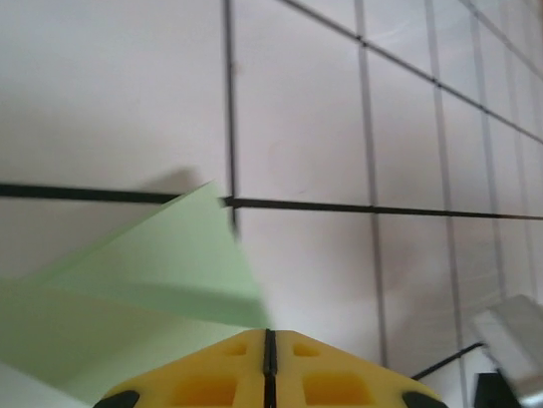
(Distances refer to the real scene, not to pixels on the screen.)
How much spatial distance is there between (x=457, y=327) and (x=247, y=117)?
0.223m

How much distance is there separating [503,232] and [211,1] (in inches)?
13.50

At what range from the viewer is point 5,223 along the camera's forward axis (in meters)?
0.102

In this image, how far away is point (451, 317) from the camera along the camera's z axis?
277 millimetres

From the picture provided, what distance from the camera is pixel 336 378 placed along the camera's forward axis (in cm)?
7.2

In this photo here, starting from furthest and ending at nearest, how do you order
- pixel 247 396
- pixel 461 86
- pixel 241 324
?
1. pixel 461 86
2. pixel 241 324
3. pixel 247 396

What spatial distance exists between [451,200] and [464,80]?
4.72 inches

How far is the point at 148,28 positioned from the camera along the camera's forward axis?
13.7 cm

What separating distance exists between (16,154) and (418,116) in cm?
24.6

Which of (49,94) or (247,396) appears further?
(49,94)

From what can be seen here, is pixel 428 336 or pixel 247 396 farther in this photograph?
pixel 428 336

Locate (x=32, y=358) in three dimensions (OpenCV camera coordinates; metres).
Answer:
(-0.064, 0.041, 0.103)

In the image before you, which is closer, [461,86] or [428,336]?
[428,336]

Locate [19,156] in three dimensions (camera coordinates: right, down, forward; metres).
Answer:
(-0.069, -0.013, 0.106)

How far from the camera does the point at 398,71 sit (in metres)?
0.261

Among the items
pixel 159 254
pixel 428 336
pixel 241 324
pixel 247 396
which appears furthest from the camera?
pixel 428 336

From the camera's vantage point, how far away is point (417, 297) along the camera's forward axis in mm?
247

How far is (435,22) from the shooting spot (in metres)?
0.315

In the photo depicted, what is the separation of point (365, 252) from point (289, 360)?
0.147m

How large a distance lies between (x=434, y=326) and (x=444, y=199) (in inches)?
3.63

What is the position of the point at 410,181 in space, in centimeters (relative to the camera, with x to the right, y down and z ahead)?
(9.0, -1.5, 25.7)

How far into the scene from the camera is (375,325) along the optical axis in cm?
21.2

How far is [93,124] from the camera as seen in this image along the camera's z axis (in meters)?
0.121
